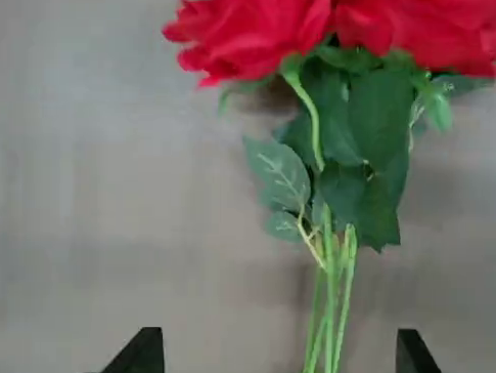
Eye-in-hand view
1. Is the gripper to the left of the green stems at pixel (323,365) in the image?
yes
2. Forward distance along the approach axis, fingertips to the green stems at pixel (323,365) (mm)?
140
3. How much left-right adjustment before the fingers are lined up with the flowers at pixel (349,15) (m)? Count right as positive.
0.028
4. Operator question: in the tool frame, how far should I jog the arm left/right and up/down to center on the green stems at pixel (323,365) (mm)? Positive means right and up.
21, -91
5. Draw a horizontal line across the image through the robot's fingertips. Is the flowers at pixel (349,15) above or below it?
above
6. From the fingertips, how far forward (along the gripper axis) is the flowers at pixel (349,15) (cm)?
3.8
